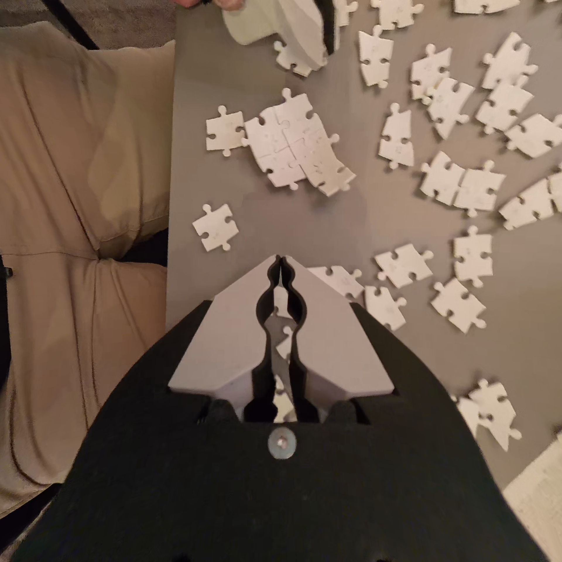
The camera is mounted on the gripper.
The surface at (504, 152) lies at roughly 17 cm from the camera.
Seen from the camera, the surface at (487, 229) lies at a depth of 17 cm.
The distance between the lens and the surface at (278, 191) is 18 cm.
The surface at (368, 198) has a depth from the camera of 18 cm.
The distance from the surface at (504, 152) to the surface at (322, 322) is 20 cm.
